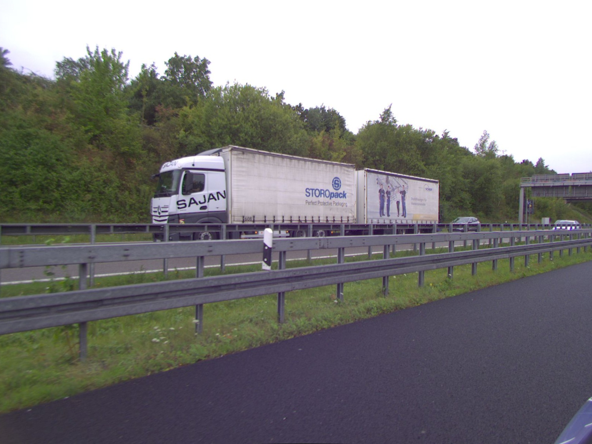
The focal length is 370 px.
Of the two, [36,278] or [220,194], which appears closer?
[36,278]

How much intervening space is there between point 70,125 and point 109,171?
3.89 meters

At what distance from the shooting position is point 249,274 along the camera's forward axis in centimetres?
851

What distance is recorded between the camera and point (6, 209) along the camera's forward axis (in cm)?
2150

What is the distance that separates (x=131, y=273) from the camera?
24.3 ft

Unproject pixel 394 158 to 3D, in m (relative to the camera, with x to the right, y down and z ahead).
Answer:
(12.67, -7.79, 46.50)

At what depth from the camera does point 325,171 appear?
18.4m

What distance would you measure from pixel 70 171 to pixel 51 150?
64.6 inches

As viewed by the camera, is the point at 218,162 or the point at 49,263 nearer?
the point at 49,263

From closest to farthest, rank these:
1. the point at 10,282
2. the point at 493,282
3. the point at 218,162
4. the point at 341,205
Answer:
the point at 10,282 → the point at 493,282 → the point at 218,162 → the point at 341,205

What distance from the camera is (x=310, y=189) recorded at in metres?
17.8

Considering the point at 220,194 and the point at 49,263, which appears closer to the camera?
the point at 49,263

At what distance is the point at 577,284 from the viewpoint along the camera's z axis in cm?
853

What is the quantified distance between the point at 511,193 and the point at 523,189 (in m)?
6.25

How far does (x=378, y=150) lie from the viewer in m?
47.7

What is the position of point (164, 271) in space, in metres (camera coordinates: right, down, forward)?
(-2.74, 0.99, 7.78)

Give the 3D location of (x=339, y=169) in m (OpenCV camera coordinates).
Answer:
(2.32, -2.65, 19.15)

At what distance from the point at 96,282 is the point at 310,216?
11743 millimetres

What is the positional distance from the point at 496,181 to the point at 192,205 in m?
56.0

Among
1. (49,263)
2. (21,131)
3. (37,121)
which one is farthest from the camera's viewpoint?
(37,121)

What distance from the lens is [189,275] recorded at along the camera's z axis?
7871 millimetres

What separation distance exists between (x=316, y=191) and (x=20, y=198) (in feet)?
58.8

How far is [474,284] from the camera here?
27.5 ft
